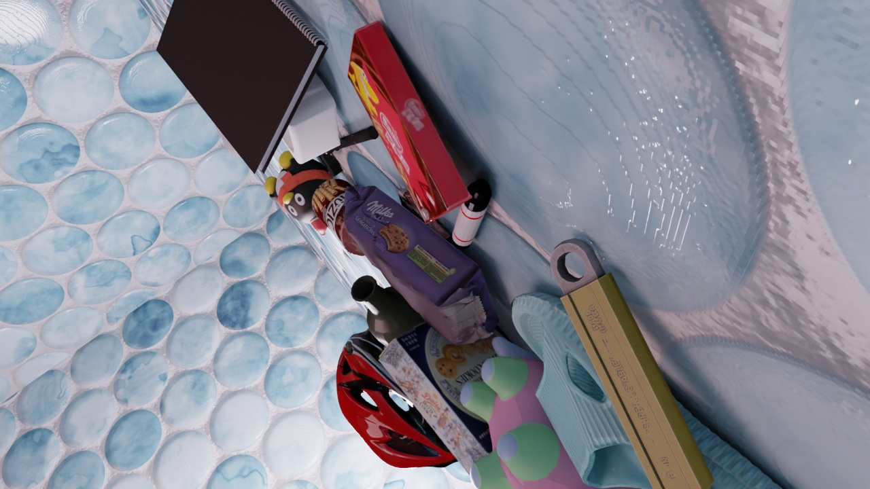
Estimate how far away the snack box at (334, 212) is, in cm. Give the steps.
Edge pixels: (335, 178), (348, 252)
Actual size: about 10.4 cm
Size in pixels = sqrt((348 - 335)^2 + (252 - 178)^2) = 75 px
Focal length: about 620 px
Distance from the camera = focal length * actual size / size in pixels = 620 * 10.4 / 75 = 86.0 cm
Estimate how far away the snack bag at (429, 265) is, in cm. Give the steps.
Edge pixels: (346, 189), (492, 335)
Actual size: about 20.8 cm
Size in pixels = sqrt((492 - 346)^2 + (335 - 189)^2) = 206 px
Distance from the camera = focal length * actual size / size in pixels = 620 * 20.8 / 206 = 62.6 cm
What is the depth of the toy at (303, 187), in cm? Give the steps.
Edge pixels: (264, 187), (326, 225)
Actual size: about 11.8 cm
Size in pixels = sqrt((326 - 264)^2 + (225 - 187)^2) = 73 px
Distance from the camera = focal length * actual size / size in pixels = 620 * 11.8 / 73 = 100.2 cm
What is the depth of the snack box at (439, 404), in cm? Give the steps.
Edge pixels: (466, 344), (466, 471)
Actual size: about 13.1 cm
Size in pixels = 471 - 344 = 127 px
Distance from the camera = focal length * actual size / size in pixels = 620 * 13.1 / 127 = 64.0 cm
